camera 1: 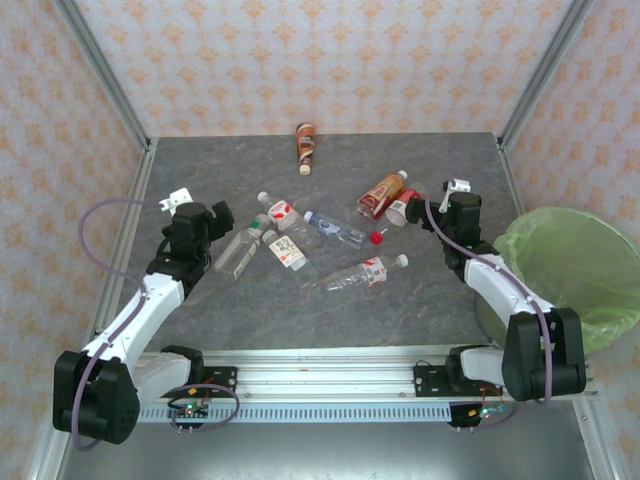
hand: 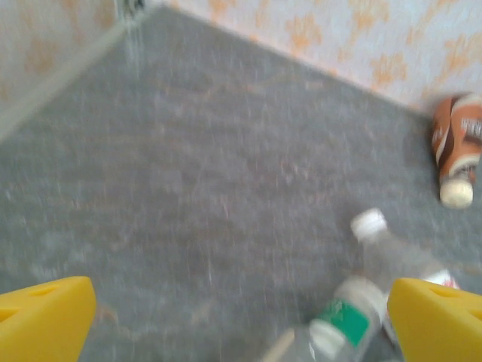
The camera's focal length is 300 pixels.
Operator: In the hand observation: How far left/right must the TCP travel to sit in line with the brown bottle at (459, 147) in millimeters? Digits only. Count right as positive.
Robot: +277
